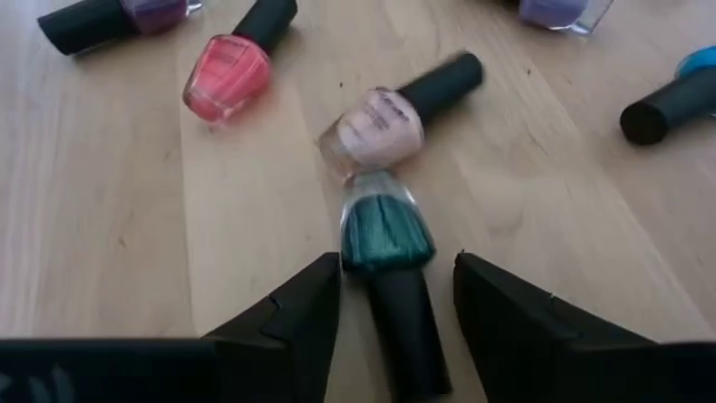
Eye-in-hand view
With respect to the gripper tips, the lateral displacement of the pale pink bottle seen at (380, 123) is 0.6 cm to the left.
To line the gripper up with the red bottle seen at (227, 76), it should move 4.7 cm to the left and 5.3 cm up.
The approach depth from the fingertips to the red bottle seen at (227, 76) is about 1.0 cm.
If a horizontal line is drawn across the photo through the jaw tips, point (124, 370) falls below it.
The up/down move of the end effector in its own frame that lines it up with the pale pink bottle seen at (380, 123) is 4.3 cm up.
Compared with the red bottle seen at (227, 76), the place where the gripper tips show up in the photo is lower.
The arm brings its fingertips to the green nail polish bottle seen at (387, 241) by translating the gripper 0.5 cm to the left, 2.0 cm up and 2.4 cm back.
